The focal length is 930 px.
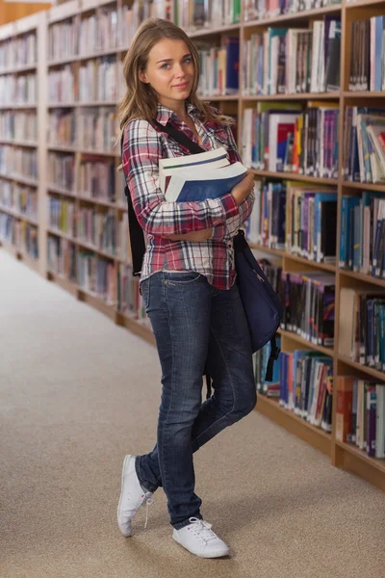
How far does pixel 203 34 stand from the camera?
4891 millimetres

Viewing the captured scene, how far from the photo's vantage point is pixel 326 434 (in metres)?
3.75

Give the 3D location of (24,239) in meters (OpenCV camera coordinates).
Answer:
(-1.66, -0.49, 9.17)

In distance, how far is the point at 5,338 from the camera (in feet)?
19.4

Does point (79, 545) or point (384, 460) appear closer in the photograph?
point (79, 545)

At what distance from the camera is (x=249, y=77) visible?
172 inches

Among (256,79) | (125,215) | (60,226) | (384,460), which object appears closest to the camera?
(384,460)

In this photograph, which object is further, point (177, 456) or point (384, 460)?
point (384, 460)

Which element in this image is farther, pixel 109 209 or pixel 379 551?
pixel 109 209

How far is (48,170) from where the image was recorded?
831 cm

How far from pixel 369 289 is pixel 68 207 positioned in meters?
4.44

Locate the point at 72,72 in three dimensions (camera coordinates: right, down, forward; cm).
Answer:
(-96, -172, 742)

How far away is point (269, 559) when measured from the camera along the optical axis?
2.80 meters

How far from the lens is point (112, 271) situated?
6.52m

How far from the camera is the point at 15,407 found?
4.44 meters

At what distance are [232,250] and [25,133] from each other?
693 centimetres

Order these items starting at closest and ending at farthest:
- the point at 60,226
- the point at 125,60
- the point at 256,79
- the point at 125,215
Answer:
the point at 125,60
the point at 256,79
the point at 125,215
the point at 60,226

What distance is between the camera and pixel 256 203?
170 inches

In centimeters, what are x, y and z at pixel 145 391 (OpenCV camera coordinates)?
(-24, 52, 474)

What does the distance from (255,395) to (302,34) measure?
5.92ft

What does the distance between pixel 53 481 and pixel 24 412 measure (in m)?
0.95

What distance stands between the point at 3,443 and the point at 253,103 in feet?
6.40

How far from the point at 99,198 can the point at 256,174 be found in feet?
8.42
